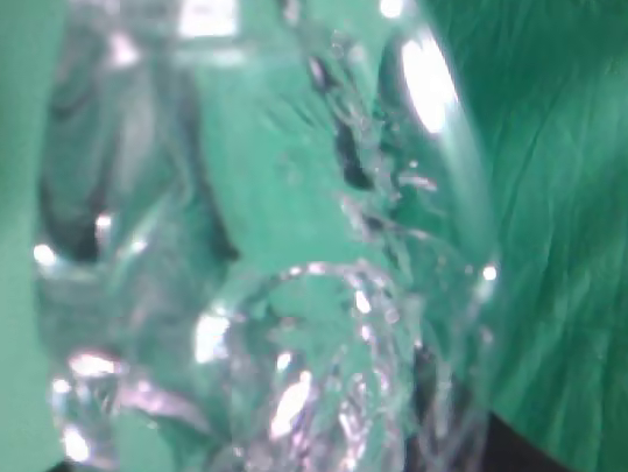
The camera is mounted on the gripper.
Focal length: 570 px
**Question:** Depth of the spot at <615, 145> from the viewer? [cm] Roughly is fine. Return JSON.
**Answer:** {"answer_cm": 38}

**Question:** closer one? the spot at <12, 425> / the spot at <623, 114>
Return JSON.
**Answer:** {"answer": "spot at <12, 425>"}

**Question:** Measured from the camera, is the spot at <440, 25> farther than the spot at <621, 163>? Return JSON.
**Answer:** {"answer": true}

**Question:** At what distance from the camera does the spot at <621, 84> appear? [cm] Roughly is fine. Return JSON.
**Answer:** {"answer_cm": 38}

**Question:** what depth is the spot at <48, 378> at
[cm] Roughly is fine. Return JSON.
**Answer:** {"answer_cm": 20}

